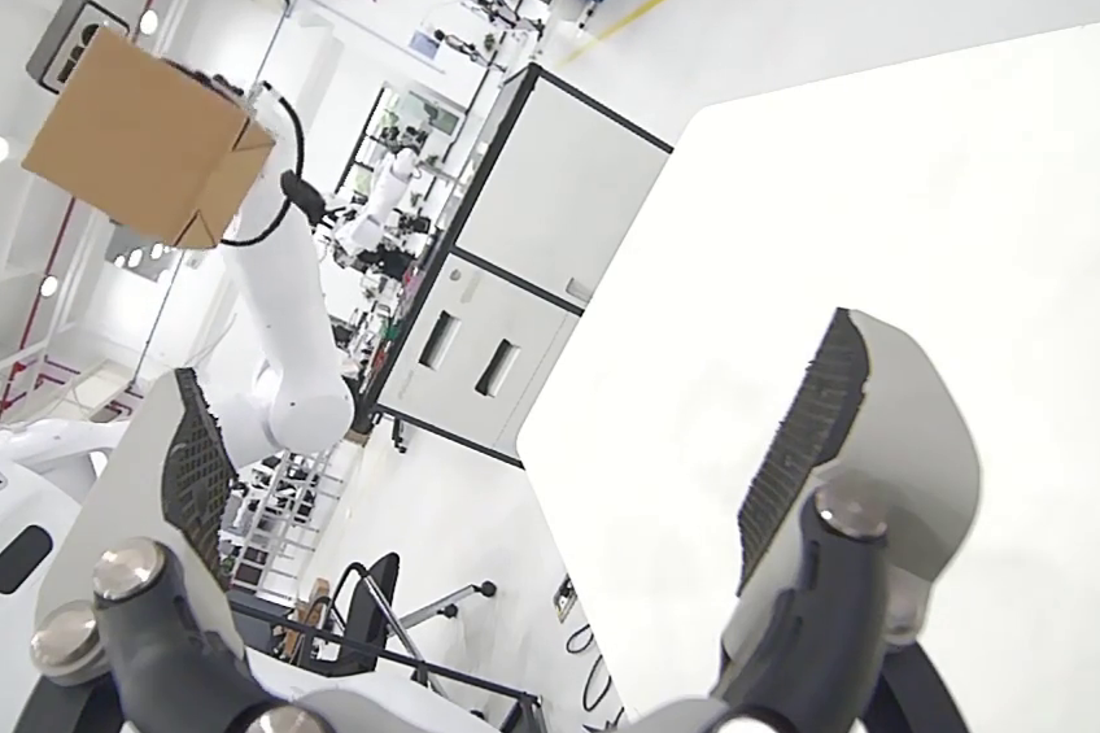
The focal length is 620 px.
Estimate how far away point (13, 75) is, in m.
4.337
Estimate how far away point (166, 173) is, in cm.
31.3
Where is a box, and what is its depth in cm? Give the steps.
Pixel: (136, 138)
Endpoints: (111, 215), (191, 79)
Size in pixels = sqrt((191 - 111)**2 + (215 - 79)**2) = 158 px
Actual size ~ 8.1 cm
Depth = focal length * actual size / size in pixels = 620 * 8.1 / 158 = 31.8 cm
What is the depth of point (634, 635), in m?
0.536
